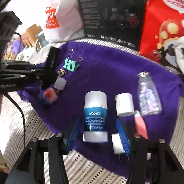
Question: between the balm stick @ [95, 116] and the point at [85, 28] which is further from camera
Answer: The point at [85, 28]

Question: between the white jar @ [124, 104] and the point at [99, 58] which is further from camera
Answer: The point at [99, 58]

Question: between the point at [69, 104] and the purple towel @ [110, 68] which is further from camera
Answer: The purple towel @ [110, 68]

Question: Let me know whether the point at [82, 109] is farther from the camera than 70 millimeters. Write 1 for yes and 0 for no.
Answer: 1

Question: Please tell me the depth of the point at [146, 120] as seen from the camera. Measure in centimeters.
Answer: Approx. 12.6 centimeters

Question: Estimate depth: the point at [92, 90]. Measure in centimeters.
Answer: Approx. 17.7 centimeters

